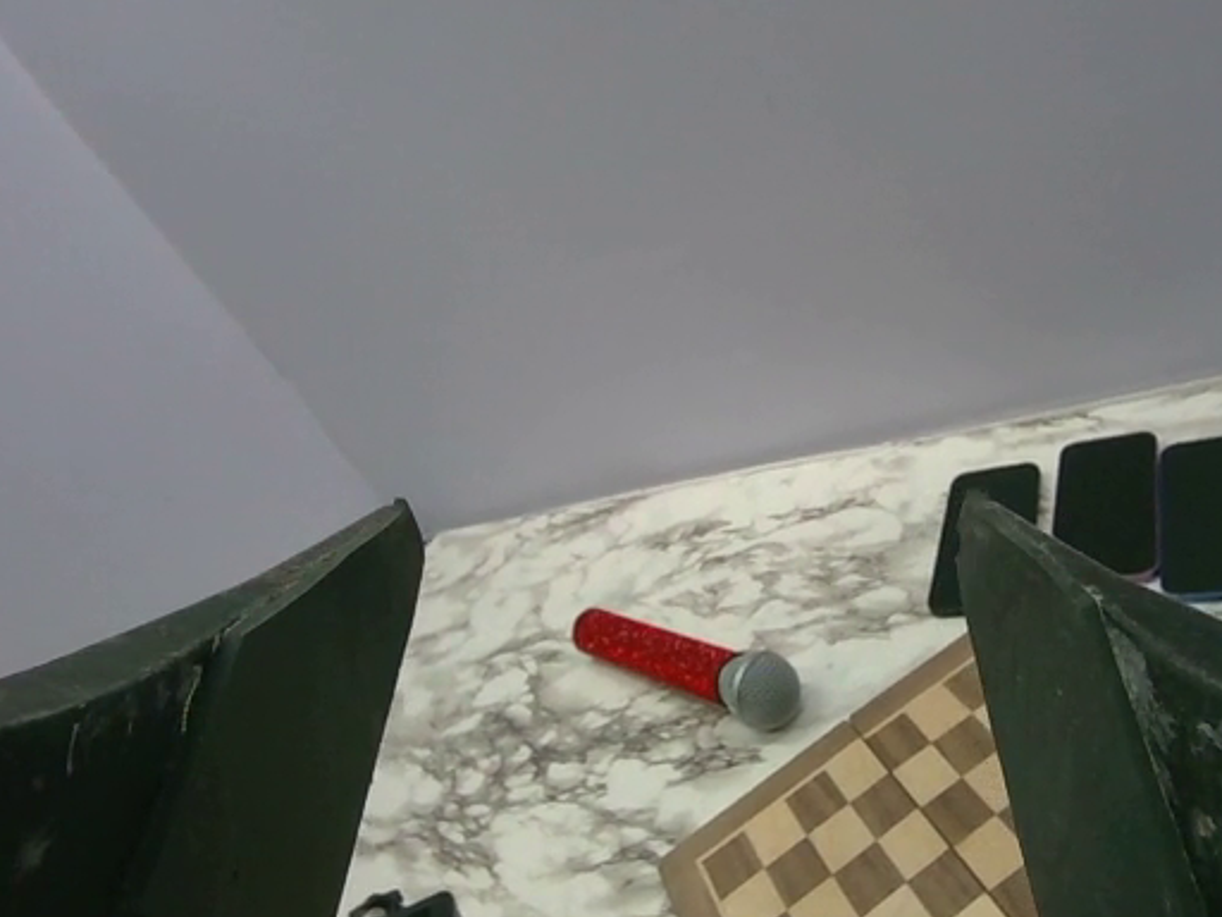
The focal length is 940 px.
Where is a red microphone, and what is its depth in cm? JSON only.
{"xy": [753, 684], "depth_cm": 61.3}
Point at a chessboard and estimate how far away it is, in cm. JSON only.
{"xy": [869, 858], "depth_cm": 49.6}
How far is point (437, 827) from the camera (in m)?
0.702
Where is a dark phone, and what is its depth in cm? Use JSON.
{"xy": [1108, 476], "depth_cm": 67.7}
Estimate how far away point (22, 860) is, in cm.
6.8
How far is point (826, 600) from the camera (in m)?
0.718
